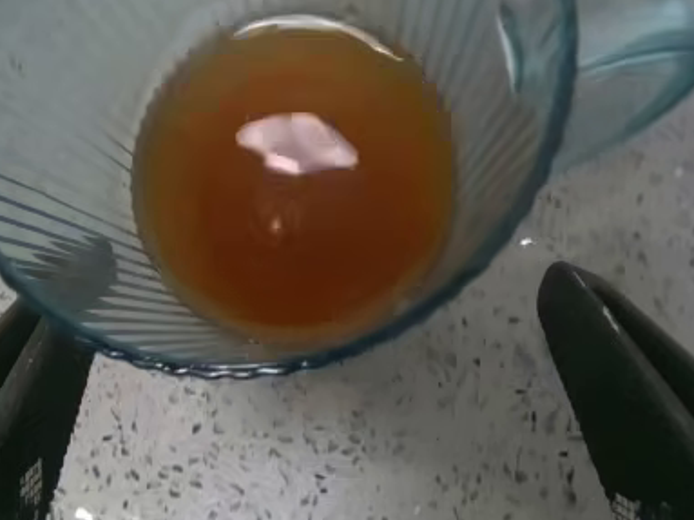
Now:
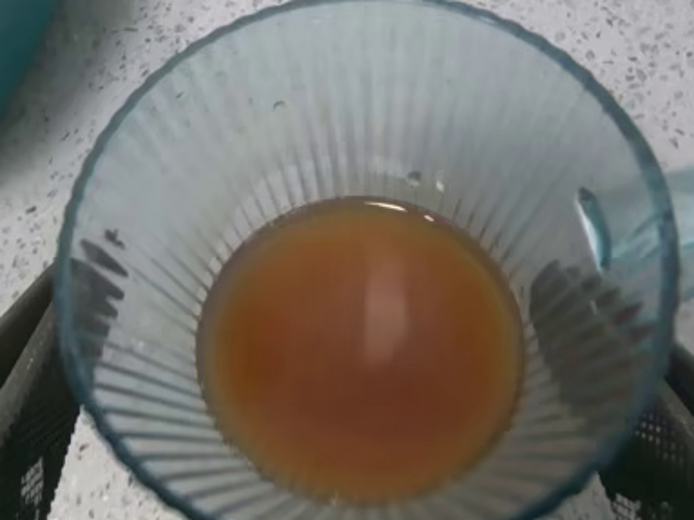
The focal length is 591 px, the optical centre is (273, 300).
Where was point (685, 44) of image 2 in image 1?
out of view
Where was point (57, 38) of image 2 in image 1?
out of view
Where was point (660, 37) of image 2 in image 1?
out of view
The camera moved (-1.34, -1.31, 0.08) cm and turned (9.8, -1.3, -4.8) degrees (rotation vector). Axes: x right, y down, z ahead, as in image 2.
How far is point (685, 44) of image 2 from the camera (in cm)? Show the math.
In image 1: out of view, so can't triangulate
Depth by eye ≈ 19.9 cm
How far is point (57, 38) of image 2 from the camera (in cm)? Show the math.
In image 1: out of view, so can't triangulate
Depth by eye ≈ 24.3 cm
